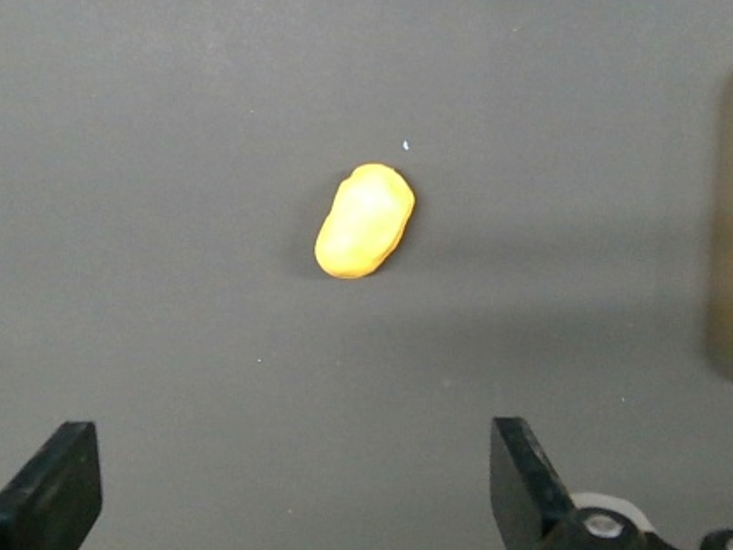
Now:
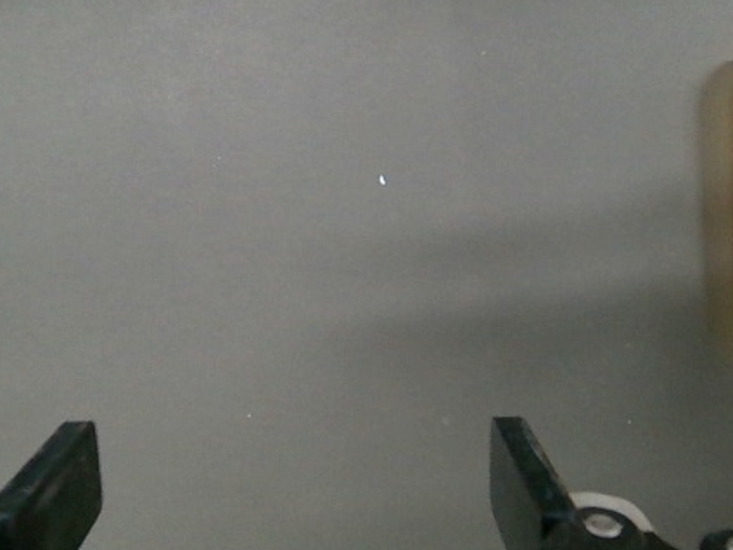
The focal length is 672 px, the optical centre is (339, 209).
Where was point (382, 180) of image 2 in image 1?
[406, 146]
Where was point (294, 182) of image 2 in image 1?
[321, 140]
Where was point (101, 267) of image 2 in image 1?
[130, 206]
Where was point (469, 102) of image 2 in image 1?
[496, 77]
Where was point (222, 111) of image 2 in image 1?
[257, 66]
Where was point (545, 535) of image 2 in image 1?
on the gripper
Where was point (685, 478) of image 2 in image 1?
[672, 459]
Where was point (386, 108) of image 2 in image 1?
[416, 76]
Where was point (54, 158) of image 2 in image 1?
[94, 98]
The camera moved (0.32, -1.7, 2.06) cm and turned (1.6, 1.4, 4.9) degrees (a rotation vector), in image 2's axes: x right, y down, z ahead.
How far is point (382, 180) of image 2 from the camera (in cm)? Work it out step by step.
Match in image 1: (406, 146)
Lens distortion: small
Without the rotation = (406, 146) rotated by (-1.6, -1.4, -4.9) degrees = (385, 160)
Disparity in y = 160 - 180 = -20 px
Pixels from centre = 160 - 209 = -49 px
Depth = (focal length * move down - pixels from centre * move ahead) / disparity = (672 * (-1.7) - (-49) * 2.06) / (-20) = (-1142.4 - (-100.94)) / (-20) = -1041.46 / (-20) = 52.1 cm
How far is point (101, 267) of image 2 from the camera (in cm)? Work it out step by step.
Match in image 1: (130, 206)
Lens distortion: small
Without the rotation = (130, 206) rotated by (-1.6, -1.4, -4.9) degrees = (113, 244)
Disparity in y = 244 - 267 = -23 px
Pixels from centre = 244 - 209 = 35 px
Depth = (focal length * move down - pixels from centre * move ahead) / disparity = (672 * (-1.7) - 35 * 2.06) / (-23) = (-1142.4 - 72.1) / (-23) = -1214.5 / (-23) = 52.8 cm
